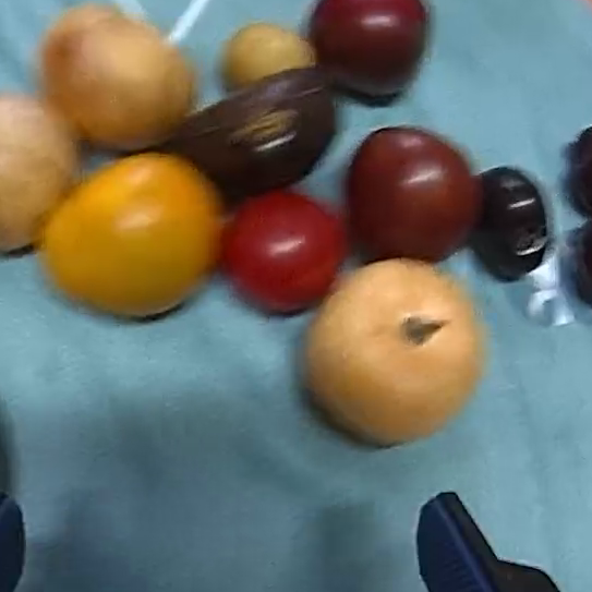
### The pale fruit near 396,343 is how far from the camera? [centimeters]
The camera is 14.5 centimeters from the pale fruit near 396,343.

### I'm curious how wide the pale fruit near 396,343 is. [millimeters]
41 millimeters or so.

